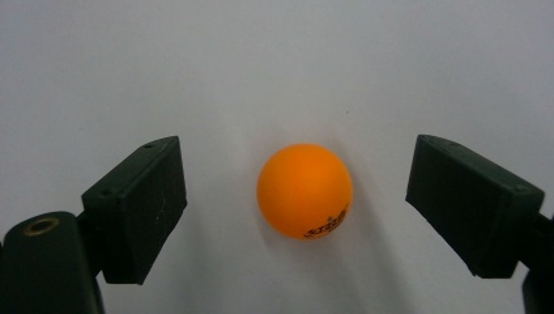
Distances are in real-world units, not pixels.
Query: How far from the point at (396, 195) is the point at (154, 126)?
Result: 0.129 m
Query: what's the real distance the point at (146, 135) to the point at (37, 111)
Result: 0.067 m
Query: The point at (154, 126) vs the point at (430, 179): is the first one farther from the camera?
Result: yes
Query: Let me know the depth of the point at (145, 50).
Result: 0.161 m
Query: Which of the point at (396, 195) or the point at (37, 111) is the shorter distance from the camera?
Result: the point at (396, 195)
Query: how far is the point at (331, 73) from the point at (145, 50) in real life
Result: 0.106 m
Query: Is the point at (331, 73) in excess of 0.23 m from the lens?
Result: no
